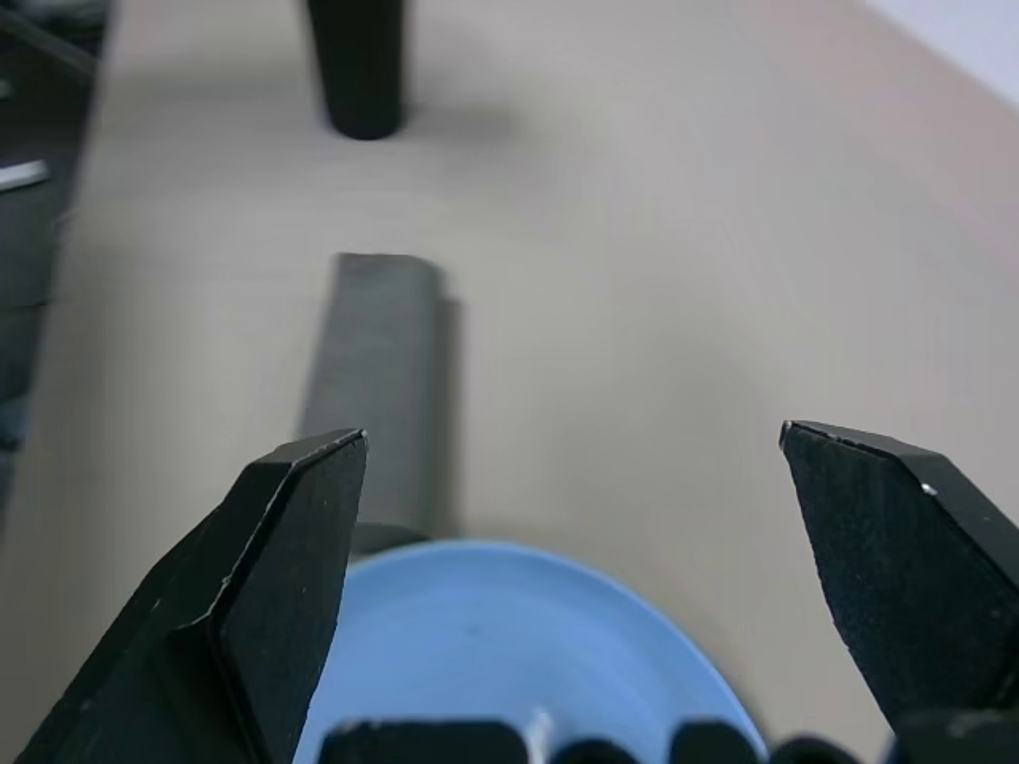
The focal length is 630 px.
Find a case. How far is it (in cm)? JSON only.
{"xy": [373, 384], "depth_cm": 27.0}
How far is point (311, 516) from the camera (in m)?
0.080
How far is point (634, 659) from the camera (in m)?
0.215
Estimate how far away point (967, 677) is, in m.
0.064
